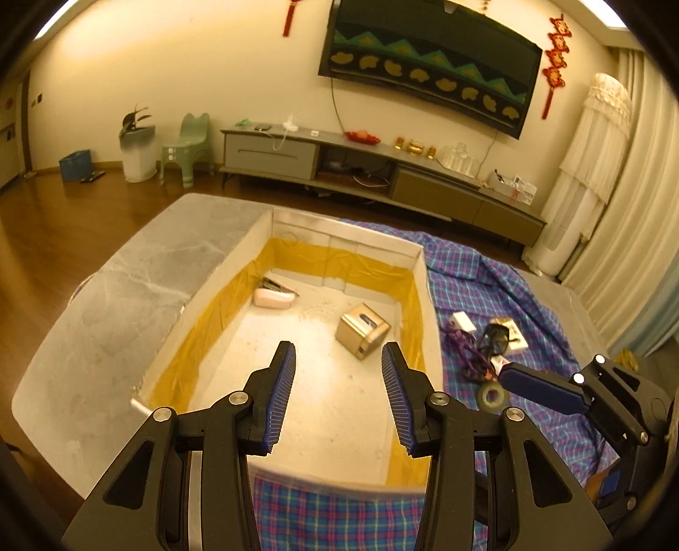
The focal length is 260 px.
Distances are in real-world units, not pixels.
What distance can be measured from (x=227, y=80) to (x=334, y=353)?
1.988 m

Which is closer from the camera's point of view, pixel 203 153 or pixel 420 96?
pixel 420 96

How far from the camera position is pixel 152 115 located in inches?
57.79

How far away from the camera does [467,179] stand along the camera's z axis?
1.432m

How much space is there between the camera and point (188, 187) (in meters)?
1.601

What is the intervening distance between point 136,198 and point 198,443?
6.746ft

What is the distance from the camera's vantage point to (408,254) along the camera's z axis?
35.5cm

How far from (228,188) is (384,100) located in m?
1.233

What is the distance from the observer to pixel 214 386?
0.265 metres

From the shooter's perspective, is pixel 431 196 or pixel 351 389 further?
pixel 431 196

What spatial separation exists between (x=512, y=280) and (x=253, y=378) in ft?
1.880

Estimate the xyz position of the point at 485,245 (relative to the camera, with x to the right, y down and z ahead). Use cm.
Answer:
(108.6, -25.9, 167.8)

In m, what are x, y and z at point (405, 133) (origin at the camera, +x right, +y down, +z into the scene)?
(0.473, -1.005, 1.540)

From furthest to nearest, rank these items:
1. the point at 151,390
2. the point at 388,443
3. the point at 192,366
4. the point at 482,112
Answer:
the point at 482,112 > the point at 388,443 > the point at 192,366 > the point at 151,390

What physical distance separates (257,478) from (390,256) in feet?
1.064

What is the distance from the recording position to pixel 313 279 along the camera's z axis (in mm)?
417

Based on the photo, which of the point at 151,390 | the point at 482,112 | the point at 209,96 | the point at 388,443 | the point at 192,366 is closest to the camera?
the point at 151,390

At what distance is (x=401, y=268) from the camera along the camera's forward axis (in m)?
0.372

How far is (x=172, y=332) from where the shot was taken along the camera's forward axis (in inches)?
7.18

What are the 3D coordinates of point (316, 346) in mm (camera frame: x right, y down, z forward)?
(-25, 86, 339)

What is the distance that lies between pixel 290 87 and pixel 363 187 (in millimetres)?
876

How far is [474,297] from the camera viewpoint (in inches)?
19.05
